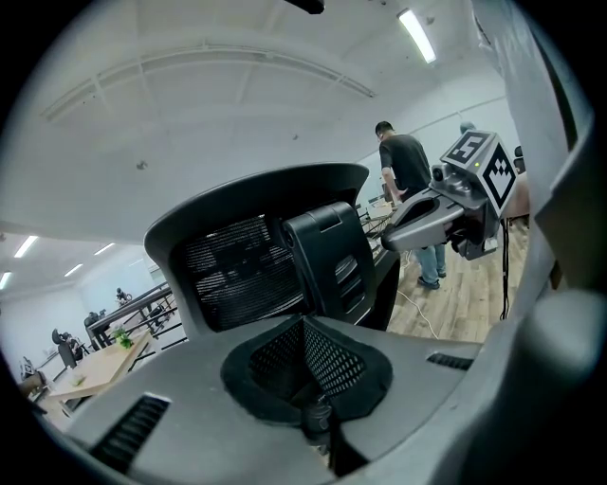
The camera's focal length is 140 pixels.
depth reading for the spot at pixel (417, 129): 7 feet
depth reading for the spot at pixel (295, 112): 8 feet
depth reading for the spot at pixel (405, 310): 4 feet
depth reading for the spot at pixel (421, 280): 4 feet
